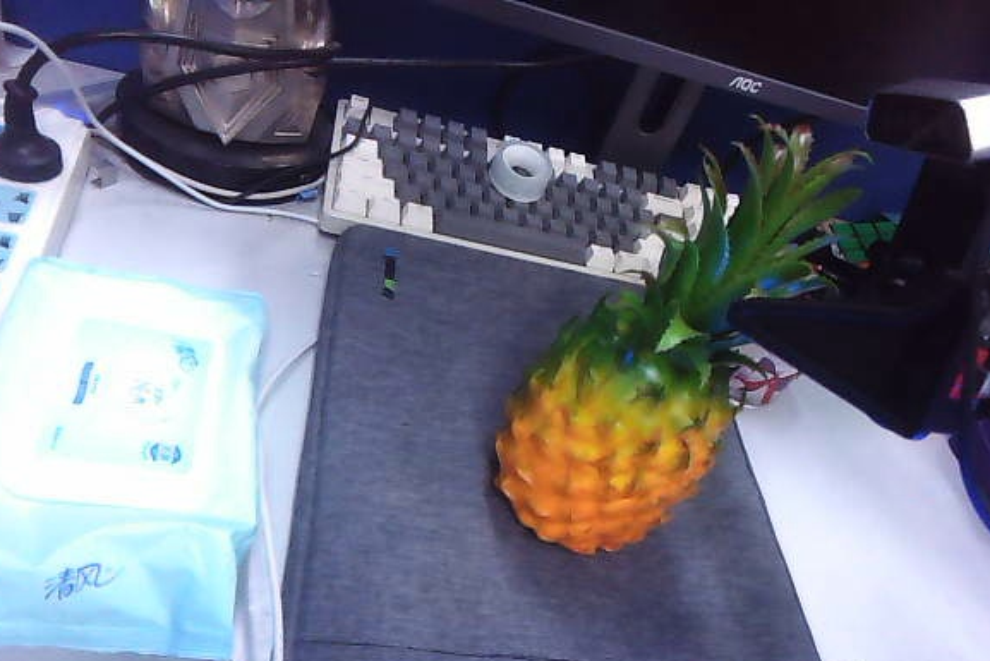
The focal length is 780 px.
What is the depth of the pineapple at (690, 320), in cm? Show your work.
Physical size ≈ 21.1 cm
Edges: (538, 536), (809, 153)
Apparent size = √((809 − 538)² + (536 − 153)²) = 469 px
Depth = focal length × physical size / apparent size = 780 × 21.1 / 469 = 35.1 cm
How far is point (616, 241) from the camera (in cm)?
60.8
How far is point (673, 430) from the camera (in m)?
0.344
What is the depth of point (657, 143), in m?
0.673
